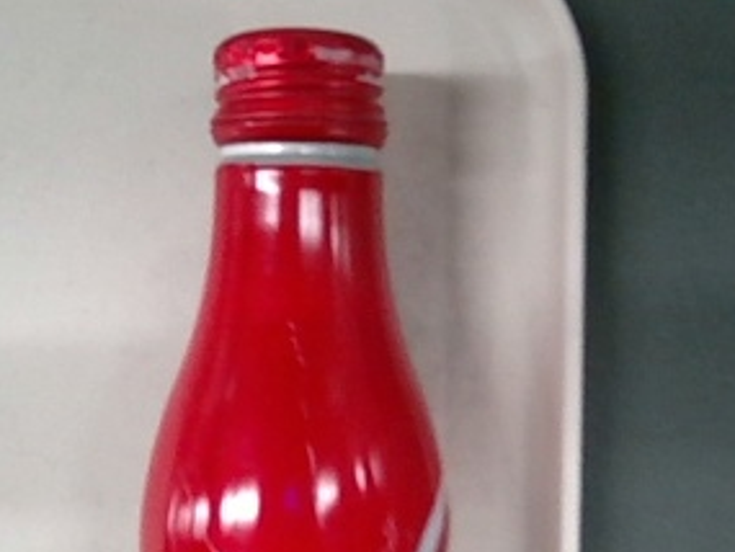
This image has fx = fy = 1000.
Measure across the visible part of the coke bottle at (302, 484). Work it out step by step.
Real size ≈ 4.9 cm
Edges: (148, 484), (442, 484)
Size in the image = 442 - 148 = 294 px
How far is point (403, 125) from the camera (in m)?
0.196
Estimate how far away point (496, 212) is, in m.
0.195
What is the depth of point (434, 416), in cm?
19.9
